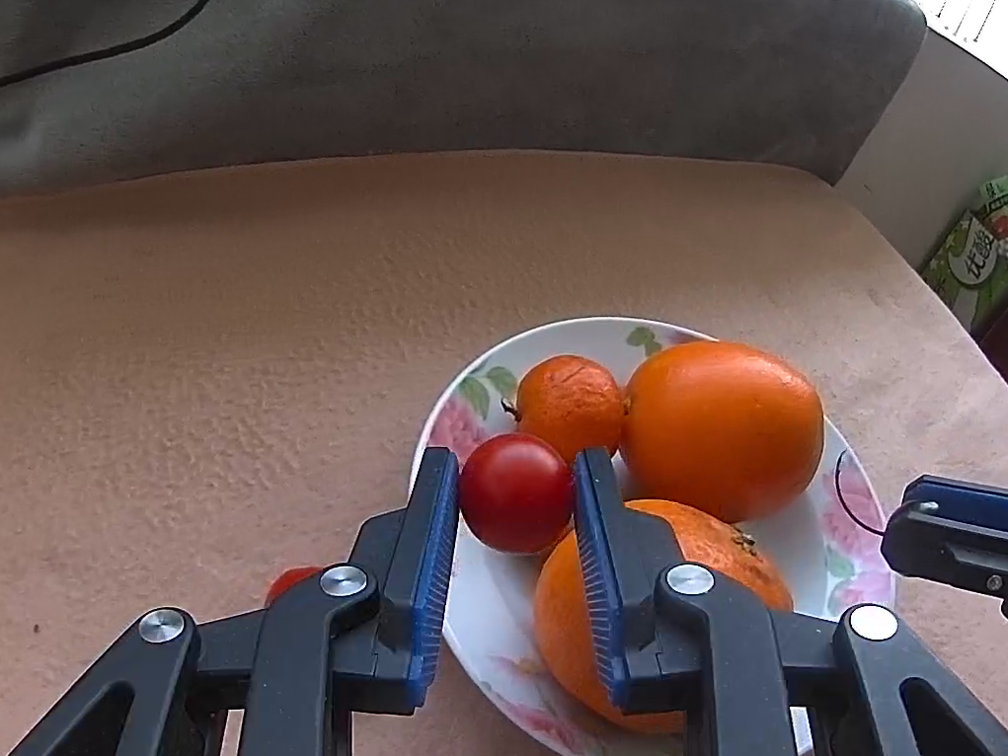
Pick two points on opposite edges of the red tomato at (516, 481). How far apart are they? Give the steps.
Real span ~ 2.4 cm
Endpoints: (516, 432), (516, 554)
Apparent span = 554 - 432 = 122 px
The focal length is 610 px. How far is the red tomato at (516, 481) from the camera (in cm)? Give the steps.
Depth = focal length * real span / apparent span = 610 * 2.4 / 122 = 12.0 cm
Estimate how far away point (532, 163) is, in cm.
35.1
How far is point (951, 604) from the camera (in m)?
0.204
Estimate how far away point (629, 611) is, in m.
0.074
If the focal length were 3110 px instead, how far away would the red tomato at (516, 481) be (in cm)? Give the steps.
Depth = focal length * real span / apparent span = 3110 * 2.4 / 122 = 61.2 cm
